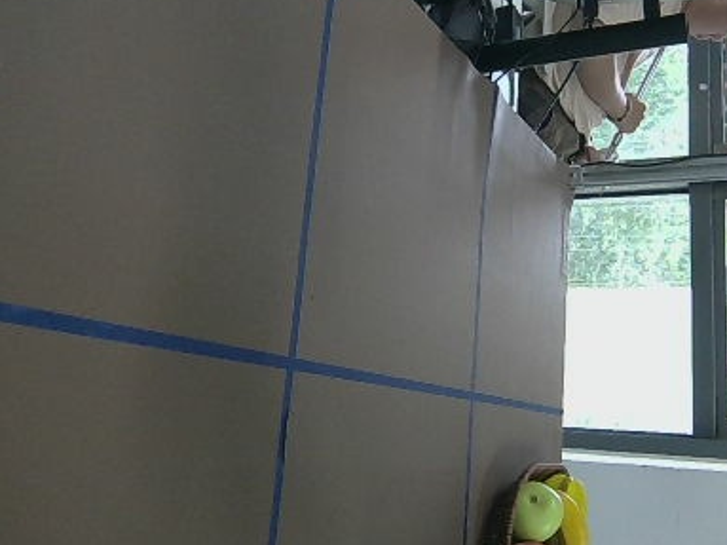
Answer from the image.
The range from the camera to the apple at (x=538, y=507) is 43 inches.
